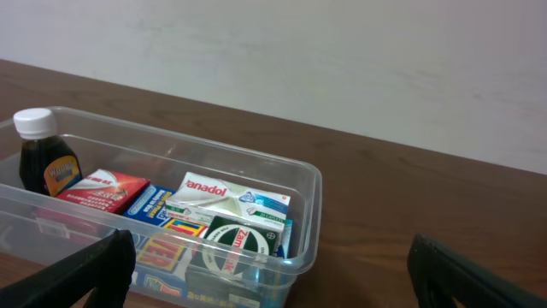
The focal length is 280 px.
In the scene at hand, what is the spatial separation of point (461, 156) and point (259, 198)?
20.32 inches

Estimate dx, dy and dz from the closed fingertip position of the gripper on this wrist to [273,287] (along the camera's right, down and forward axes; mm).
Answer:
(2, 63, 106)

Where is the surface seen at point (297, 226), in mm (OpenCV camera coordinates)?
(28, 76, 288)

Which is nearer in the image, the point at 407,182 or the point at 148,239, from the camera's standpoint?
the point at 148,239

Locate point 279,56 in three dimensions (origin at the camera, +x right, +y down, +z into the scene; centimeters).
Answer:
(1.8, -19.4, 56.1)

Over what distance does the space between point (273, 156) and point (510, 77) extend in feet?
1.680

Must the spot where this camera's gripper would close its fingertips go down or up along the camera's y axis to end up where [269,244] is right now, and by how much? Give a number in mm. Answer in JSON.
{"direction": "down", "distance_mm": 47}

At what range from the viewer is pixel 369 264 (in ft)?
1.014

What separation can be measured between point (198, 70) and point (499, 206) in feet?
2.033

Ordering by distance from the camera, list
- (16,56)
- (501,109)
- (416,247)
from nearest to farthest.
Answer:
(416,247)
(501,109)
(16,56)

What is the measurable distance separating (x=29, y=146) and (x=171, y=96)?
0.410 m

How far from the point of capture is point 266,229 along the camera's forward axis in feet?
0.861

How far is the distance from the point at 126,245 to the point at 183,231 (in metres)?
0.186

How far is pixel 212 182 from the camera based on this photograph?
30.9cm

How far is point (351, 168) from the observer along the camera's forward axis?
483mm

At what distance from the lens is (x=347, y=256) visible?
315 millimetres

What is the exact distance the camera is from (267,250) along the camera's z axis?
0.792 ft

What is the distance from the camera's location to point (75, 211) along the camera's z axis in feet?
0.678

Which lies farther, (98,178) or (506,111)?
(506,111)

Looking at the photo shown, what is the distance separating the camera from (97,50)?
645 millimetres

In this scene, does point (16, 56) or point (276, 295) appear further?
point (16, 56)

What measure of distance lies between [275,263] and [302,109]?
458mm

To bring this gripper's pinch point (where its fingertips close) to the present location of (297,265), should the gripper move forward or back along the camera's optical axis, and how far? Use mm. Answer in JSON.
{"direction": "forward", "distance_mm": 89}

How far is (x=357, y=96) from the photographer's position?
0.572 meters

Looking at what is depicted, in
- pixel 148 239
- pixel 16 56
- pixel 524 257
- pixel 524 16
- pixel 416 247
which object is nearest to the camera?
pixel 416 247

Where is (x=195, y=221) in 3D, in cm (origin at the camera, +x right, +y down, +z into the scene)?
(-7.5, 6.7, 27.3)

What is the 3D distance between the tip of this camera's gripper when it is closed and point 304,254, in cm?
10.3
